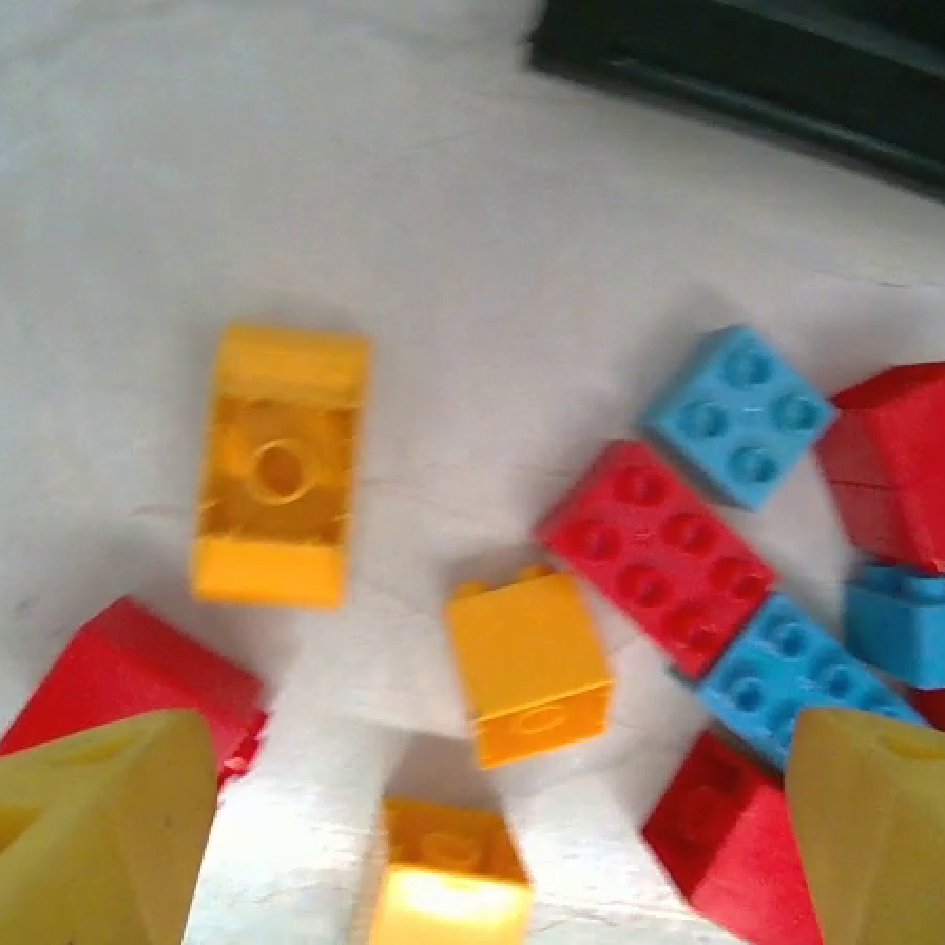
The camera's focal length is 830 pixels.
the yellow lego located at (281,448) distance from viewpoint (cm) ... 17.3
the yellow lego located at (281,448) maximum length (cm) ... 5.9
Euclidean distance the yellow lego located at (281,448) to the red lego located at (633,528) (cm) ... 8.0
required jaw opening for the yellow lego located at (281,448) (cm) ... 3.0
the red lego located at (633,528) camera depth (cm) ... 18.8
